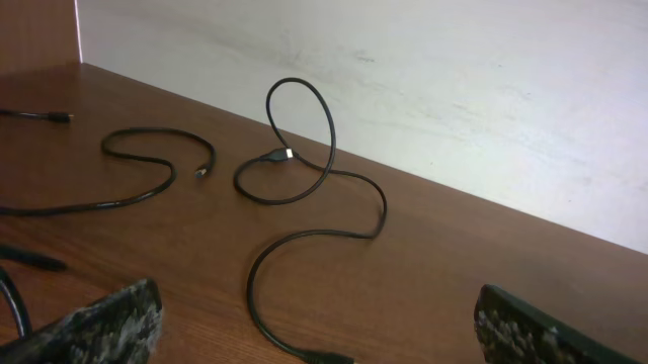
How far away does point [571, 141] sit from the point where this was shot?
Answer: 22.0 inches
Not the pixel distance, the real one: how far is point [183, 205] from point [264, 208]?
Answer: 3.7 inches
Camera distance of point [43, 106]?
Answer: 18.2 inches
